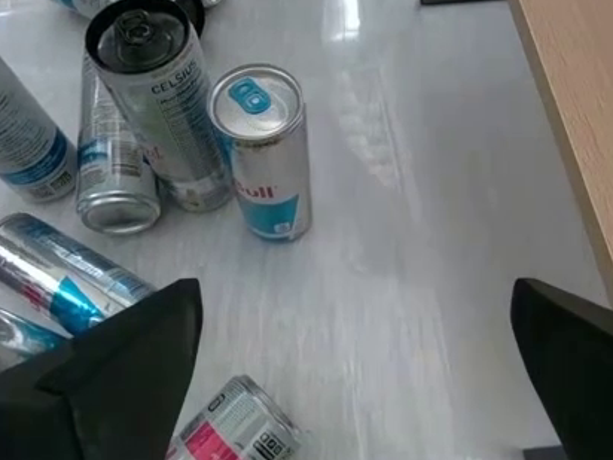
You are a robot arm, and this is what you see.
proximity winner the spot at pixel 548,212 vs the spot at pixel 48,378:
The spot at pixel 48,378
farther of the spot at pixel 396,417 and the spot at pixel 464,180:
The spot at pixel 464,180
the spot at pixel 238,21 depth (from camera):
46.4 cm
